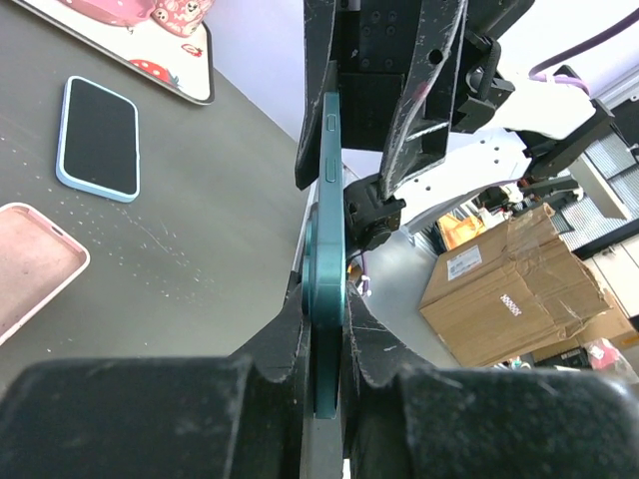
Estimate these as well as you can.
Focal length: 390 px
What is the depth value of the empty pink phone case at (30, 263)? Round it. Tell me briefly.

31 centimeters from the camera.

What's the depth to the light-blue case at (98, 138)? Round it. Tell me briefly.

It's 41 centimeters away.

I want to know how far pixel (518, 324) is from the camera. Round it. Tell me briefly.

Its depth is about 68 centimeters.

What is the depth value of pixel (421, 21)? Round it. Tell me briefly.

The depth is 20 centimeters.

